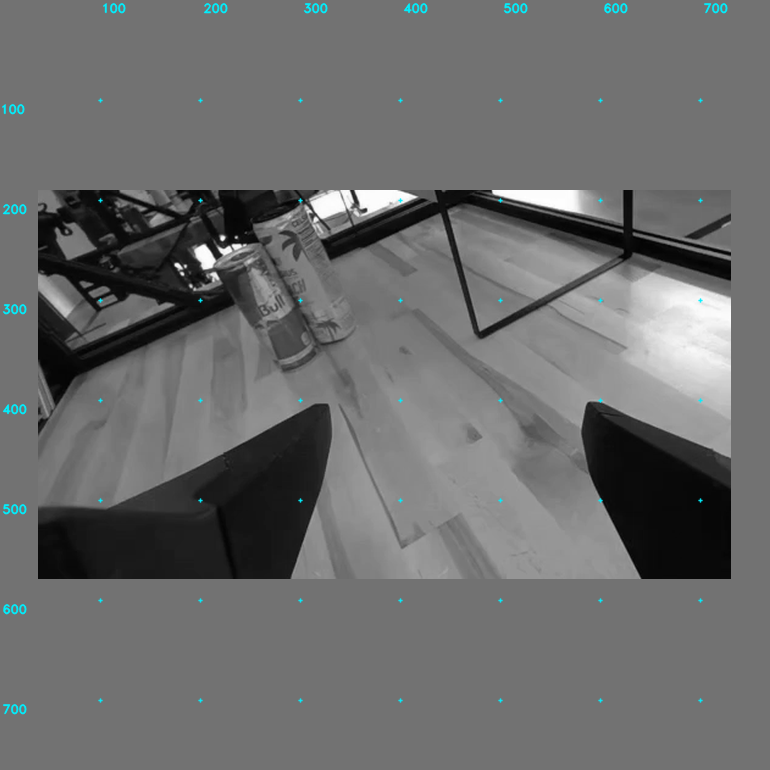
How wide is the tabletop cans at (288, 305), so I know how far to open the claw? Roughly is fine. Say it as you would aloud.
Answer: Five centimetres
